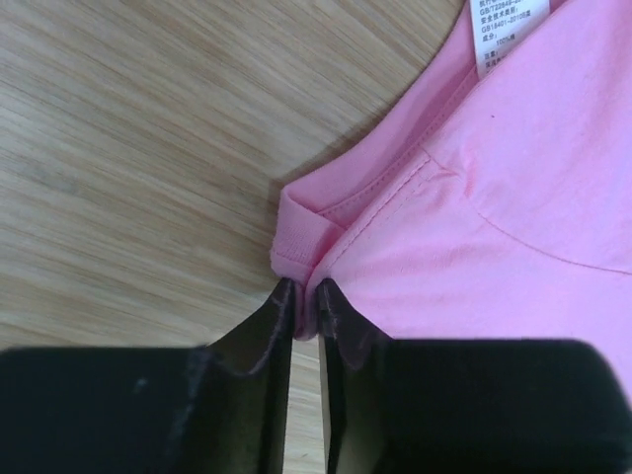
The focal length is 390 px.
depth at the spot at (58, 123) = 111 mm
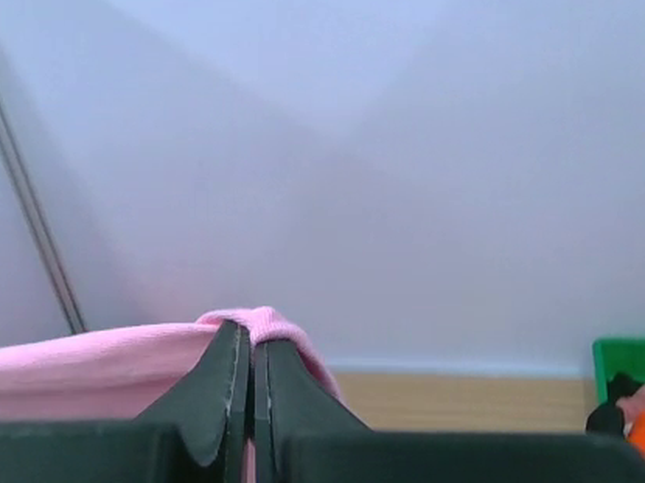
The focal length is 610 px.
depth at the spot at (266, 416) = 85 mm
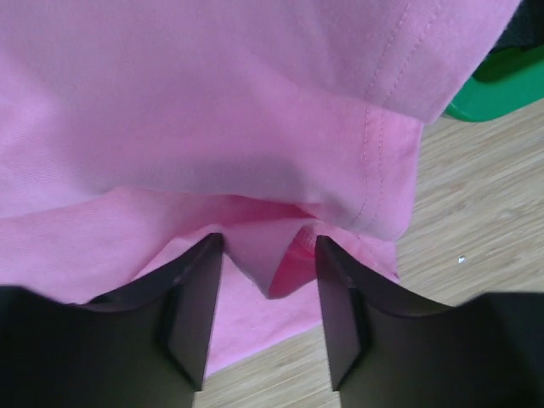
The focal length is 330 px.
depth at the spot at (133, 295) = 79 mm
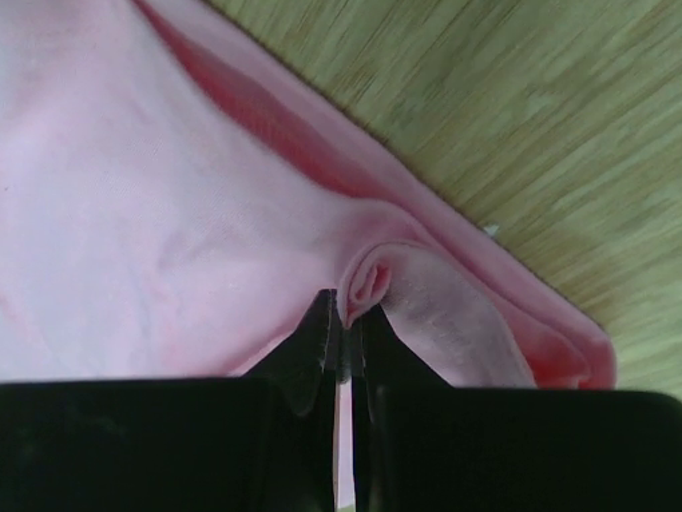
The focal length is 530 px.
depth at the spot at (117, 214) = 185 mm
